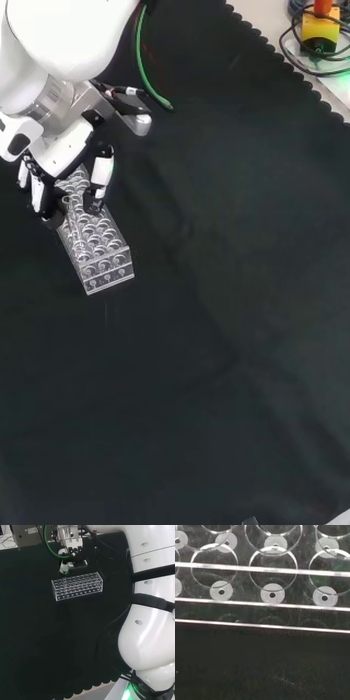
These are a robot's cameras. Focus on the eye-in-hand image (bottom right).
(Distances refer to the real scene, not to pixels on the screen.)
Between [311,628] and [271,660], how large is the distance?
0.077 feet

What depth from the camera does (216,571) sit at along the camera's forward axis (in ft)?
0.777

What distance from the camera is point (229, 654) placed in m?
0.229

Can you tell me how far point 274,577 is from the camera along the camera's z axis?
0.236 m

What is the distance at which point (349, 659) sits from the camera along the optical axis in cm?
22.9

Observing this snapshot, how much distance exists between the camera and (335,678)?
226 mm

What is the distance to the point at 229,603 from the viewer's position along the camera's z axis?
0.749 feet

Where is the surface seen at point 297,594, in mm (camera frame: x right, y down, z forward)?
(16, -8, 234)

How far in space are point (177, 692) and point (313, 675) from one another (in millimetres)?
61

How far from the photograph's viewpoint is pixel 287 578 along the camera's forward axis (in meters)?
0.236

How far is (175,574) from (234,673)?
0.177ft

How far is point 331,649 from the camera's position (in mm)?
230

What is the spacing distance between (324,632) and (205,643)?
0.178ft

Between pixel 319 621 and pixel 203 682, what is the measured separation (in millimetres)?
59

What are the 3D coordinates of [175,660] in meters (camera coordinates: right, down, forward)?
(-0.040, 0.022, 0.229)

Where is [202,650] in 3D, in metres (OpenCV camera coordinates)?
(-0.027, 0.018, 0.230)

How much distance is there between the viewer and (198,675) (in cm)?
22.7
